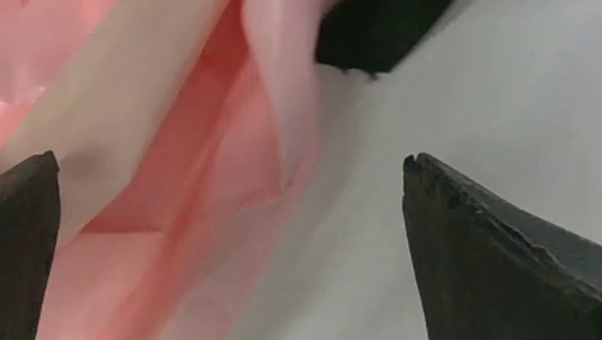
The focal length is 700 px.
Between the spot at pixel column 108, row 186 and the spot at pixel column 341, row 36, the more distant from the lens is the spot at pixel column 341, row 36.
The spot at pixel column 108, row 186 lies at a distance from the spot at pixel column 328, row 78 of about 81 mm.
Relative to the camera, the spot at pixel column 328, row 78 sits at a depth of 204 mm.
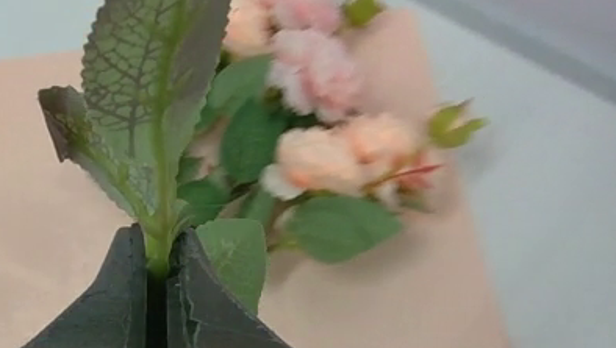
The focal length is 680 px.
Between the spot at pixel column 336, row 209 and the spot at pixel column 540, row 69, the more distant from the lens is the spot at pixel column 540, row 69.
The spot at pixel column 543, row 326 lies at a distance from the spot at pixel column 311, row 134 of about 179 mm.
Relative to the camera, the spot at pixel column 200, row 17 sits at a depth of 104 mm.
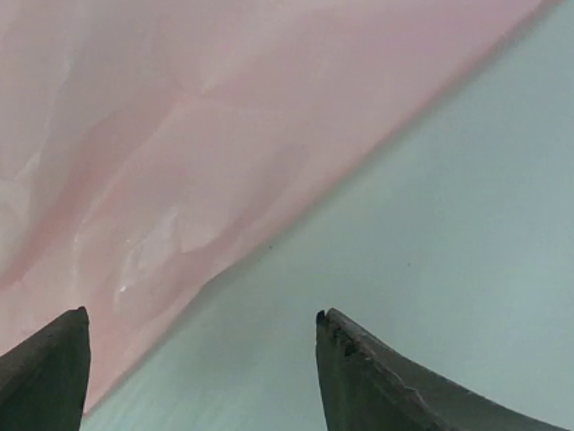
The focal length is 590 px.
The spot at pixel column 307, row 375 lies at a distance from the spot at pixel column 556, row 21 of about 215 mm.
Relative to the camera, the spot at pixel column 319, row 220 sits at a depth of 271 mm.
